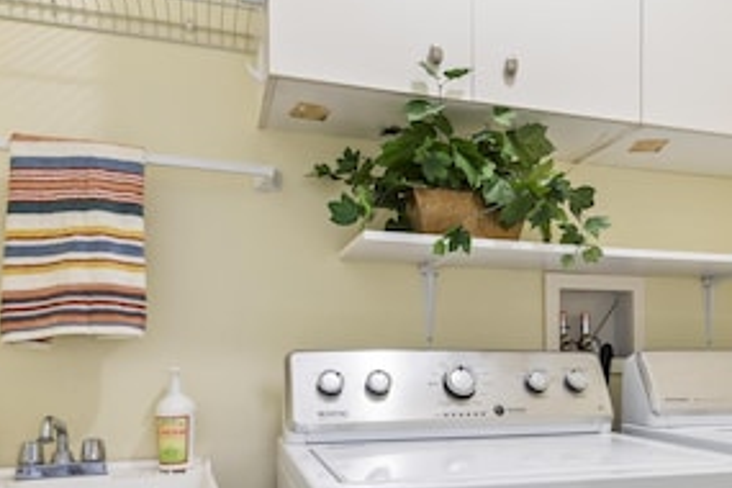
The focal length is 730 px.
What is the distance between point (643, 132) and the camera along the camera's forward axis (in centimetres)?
165

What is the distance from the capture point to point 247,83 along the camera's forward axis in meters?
1.83

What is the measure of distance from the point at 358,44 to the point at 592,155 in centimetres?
72

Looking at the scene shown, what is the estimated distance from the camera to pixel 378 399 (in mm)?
1536

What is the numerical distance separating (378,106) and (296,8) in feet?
0.81

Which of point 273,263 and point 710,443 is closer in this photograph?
point 710,443

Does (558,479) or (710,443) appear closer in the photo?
(558,479)

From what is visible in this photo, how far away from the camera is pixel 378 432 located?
4.96 feet

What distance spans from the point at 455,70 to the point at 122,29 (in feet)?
2.52

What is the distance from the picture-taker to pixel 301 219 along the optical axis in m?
1.79

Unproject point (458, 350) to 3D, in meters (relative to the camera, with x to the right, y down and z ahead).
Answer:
(0.23, 0.26, 1.71)

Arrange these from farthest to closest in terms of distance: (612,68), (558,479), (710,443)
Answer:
(612,68) > (710,443) > (558,479)

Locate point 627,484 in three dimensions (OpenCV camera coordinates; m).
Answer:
(0.39, 0.36, 0.99)

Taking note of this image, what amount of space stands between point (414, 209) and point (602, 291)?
689 mm

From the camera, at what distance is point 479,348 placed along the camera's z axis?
1.83 m

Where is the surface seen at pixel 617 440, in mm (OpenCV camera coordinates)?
(567, 441, 1524)

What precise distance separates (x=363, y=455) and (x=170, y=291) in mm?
638

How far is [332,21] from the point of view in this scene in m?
1.49

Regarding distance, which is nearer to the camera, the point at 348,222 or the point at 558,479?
the point at 558,479

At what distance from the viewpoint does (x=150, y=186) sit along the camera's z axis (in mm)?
1745

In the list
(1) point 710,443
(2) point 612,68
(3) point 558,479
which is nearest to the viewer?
(3) point 558,479

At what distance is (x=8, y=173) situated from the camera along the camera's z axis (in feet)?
5.32

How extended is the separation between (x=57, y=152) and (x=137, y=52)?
1.09 feet
